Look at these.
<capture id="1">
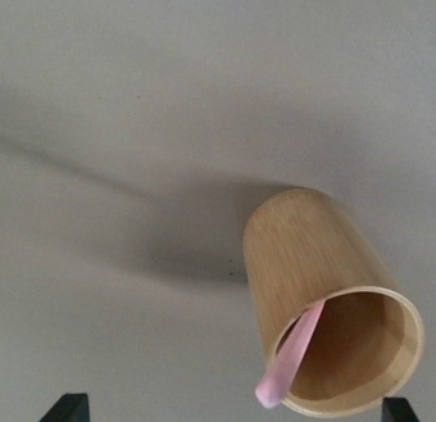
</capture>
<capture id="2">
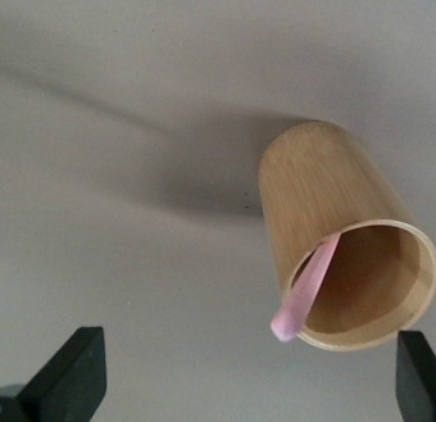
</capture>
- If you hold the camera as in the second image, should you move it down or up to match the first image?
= up
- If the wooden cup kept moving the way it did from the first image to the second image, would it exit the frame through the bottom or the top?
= the top
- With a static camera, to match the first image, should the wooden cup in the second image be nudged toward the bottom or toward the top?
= toward the bottom
